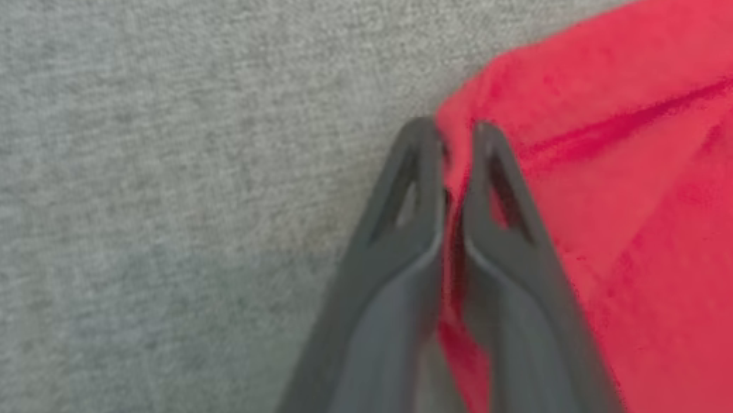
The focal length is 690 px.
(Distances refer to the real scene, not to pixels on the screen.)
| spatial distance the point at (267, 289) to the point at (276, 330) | 0.6 cm |
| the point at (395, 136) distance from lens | 10.9 cm |
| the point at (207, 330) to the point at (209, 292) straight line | 0.5 cm |
